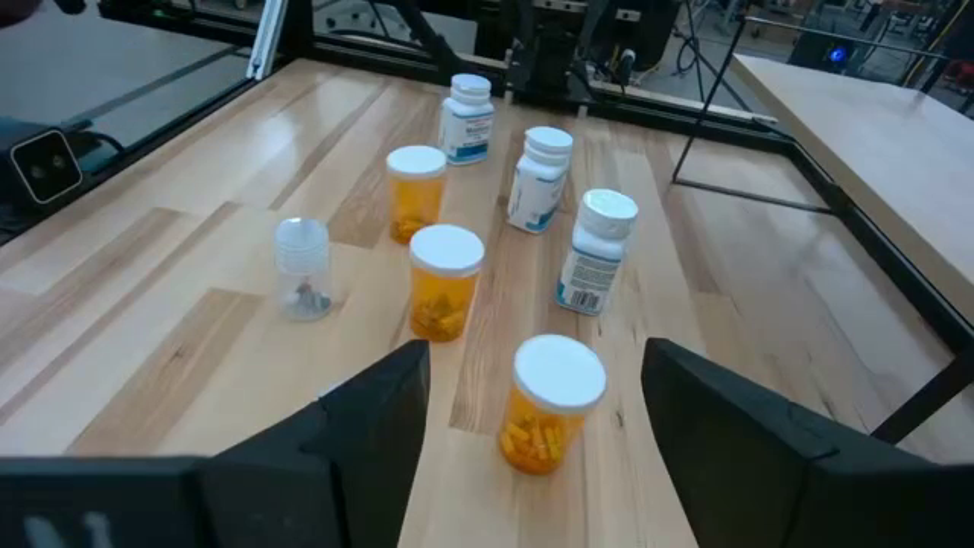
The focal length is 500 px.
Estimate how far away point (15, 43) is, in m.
0.585
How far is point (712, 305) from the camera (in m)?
0.411
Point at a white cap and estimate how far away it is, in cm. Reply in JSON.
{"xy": [559, 372], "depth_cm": 23.7}
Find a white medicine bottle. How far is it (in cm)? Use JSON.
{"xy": [464, 111], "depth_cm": 48.8}
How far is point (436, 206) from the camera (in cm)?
39.5
